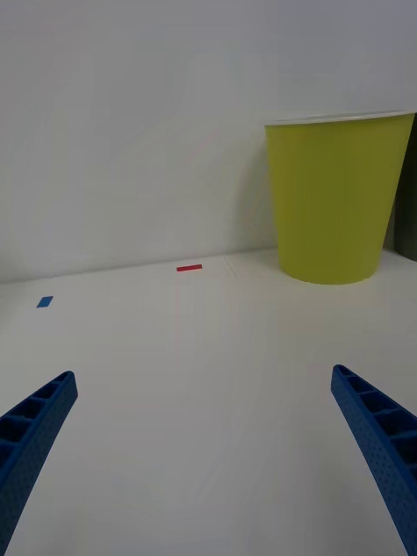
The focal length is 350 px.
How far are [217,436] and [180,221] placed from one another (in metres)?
0.42

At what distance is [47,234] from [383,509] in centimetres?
60.7

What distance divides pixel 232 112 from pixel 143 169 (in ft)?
0.56

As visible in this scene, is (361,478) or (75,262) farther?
(75,262)

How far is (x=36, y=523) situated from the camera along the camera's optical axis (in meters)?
0.22

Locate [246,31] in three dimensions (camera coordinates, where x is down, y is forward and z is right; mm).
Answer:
(-369, 513, 56)

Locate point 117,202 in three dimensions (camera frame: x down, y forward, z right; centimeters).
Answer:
(-13.2, 60.1, -15.9)

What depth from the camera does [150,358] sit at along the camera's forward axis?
1.280 feet

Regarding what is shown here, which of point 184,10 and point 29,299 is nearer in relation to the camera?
point 184,10

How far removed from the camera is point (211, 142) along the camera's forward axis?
22.61 inches

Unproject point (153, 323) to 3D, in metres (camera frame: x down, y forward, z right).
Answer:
(0.061, 0.461, -0.074)

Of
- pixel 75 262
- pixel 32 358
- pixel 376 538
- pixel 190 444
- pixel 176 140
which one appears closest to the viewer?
pixel 376 538

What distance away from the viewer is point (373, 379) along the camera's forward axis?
326 millimetres

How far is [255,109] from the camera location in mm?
560

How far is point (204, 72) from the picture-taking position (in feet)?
1.74

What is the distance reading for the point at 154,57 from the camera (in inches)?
20.20

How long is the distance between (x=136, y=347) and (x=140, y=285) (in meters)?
0.18

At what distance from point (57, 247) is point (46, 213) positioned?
0.206 ft

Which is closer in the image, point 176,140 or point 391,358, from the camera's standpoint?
point 391,358

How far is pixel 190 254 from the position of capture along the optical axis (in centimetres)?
65.8

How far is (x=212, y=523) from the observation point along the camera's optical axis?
21.5 cm

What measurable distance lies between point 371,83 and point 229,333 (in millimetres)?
477

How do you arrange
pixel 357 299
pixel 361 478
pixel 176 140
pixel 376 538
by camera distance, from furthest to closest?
pixel 176 140
pixel 357 299
pixel 361 478
pixel 376 538
